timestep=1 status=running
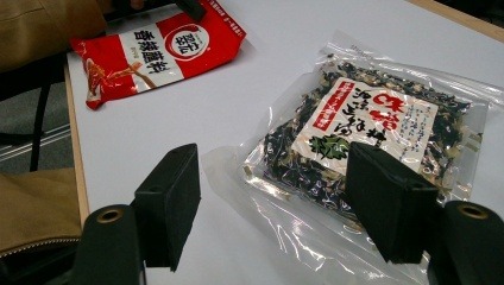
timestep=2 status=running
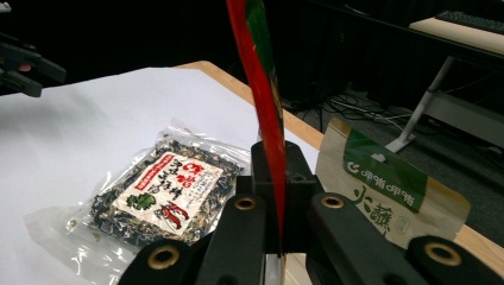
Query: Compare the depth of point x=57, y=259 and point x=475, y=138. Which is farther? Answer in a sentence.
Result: Comparing point x=57, y=259 with point x=475, y=138, the object at greater depth is point x=475, y=138.
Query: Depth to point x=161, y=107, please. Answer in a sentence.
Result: The estimated depth of point x=161, y=107 from the camera is 52.6 centimetres.
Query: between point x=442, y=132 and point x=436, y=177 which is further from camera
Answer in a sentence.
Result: Seen from the camera, of point x=442, y=132 and point x=436, y=177 the further one is point x=442, y=132.
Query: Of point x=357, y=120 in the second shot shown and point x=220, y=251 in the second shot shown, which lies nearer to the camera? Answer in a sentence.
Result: Of point x=357, y=120 in the second shot shown and point x=220, y=251 in the second shot shown, the shallower in depth is point x=220, y=251 in the second shot shown.
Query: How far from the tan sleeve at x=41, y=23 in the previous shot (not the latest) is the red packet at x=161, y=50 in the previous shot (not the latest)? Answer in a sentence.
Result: The estimated distance from the tan sleeve at x=41, y=23 in the previous shot (not the latest) to the red packet at x=161, y=50 in the previous shot (not the latest) is 15.5 centimetres.
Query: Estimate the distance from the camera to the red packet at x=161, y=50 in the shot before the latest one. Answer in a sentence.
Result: The distance between the camera and the red packet at x=161, y=50 in the shot before the latest one comes out to 35.8 centimetres.
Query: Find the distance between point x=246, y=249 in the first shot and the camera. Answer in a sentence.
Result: The z-distance from the camera to point x=246, y=249 in the first shot is 19.3 centimetres.
